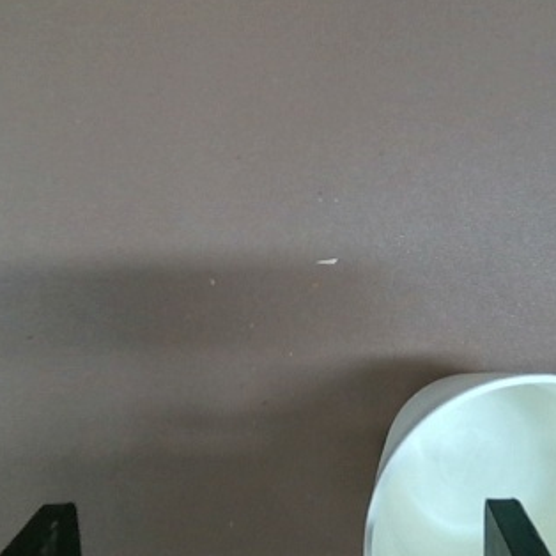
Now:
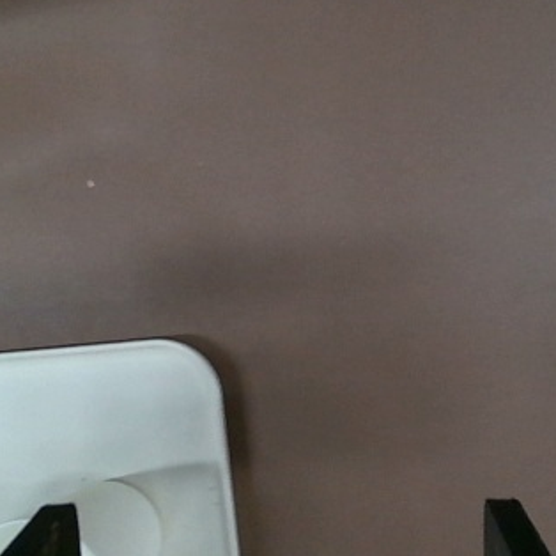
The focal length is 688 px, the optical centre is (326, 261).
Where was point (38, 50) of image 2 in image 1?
out of view
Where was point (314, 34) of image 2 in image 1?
out of view
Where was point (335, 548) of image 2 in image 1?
out of view
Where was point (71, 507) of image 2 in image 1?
on the gripper
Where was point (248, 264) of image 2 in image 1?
out of view
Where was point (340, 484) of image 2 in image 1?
out of view
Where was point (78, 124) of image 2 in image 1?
out of view
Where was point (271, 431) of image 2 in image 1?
out of view
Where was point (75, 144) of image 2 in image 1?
out of view
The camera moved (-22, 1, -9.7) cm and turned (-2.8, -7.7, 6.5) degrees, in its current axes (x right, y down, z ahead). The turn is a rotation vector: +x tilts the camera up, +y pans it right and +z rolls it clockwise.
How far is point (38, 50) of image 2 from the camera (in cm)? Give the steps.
Match in image 1: out of view, so can't triangulate
Depth by eye ≈ 38.5 cm
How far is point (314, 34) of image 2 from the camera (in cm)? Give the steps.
Match in image 1: out of view, so can't triangulate
Depth by eye ≈ 36.2 cm
